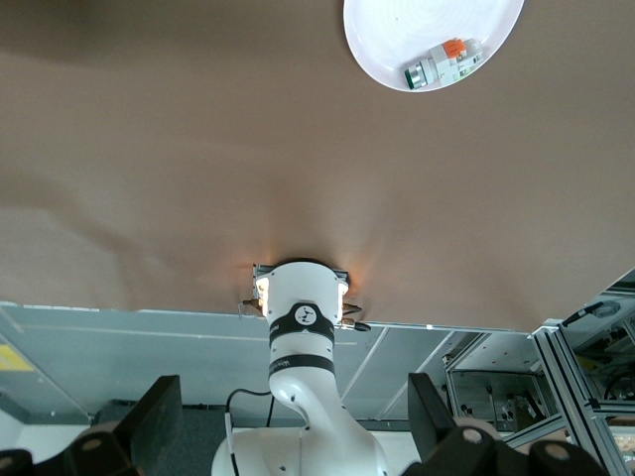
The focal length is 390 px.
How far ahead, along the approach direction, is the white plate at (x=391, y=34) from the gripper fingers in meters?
0.294m
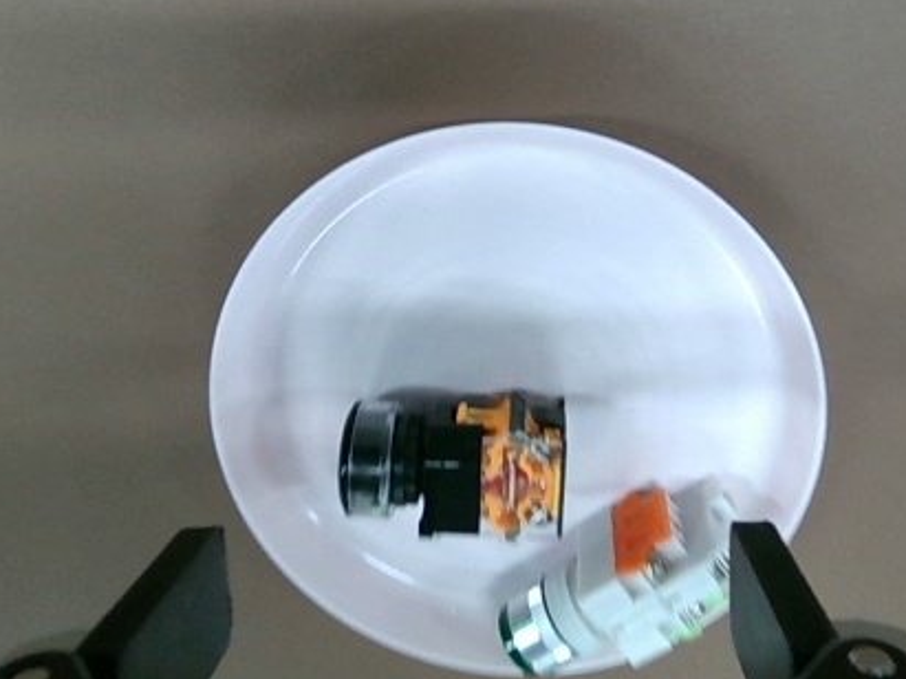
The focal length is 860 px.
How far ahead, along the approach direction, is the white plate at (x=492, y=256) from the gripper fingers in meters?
0.100m
